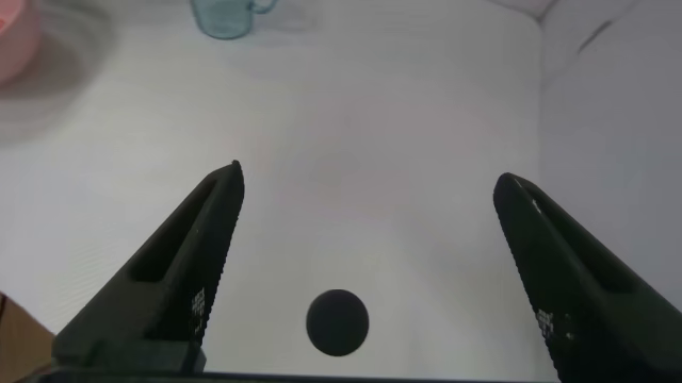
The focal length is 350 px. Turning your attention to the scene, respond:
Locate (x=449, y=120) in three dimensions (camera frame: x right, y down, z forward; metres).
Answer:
(0.141, -0.095, 0.439)

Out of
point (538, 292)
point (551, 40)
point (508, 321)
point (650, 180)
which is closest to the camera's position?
point (538, 292)

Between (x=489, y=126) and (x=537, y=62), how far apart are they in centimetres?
16.2

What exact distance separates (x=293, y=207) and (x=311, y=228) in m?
0.028

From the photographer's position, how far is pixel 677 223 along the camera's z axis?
0.257 meters

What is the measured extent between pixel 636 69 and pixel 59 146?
1.887 ft

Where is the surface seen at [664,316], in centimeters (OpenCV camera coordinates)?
(6.8, 2.5, 7.1)

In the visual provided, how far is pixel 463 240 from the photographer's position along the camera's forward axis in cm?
37.8

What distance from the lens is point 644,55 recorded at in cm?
33.3

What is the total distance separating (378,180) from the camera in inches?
15.29

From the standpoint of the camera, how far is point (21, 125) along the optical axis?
34.1 cm

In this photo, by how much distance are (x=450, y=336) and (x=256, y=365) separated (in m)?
0.184

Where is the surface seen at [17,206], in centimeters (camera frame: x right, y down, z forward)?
(-29.2, 1.0, 31.2)

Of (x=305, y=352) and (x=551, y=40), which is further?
(x=551, y=40)

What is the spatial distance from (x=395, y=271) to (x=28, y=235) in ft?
1.116

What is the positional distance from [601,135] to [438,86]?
193mm

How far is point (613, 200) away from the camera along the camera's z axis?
0.316 meters

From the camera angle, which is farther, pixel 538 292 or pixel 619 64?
pixel 619 64

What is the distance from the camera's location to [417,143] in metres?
0.417

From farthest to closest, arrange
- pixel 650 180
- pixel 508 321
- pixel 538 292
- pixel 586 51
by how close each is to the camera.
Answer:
pixel 586 51 > pixel 508 321 > pixel 650 180 > pixel 538 292

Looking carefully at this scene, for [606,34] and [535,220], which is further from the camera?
[606,34]

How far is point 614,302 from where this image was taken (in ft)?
0.243

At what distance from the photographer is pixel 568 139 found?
40.0cm
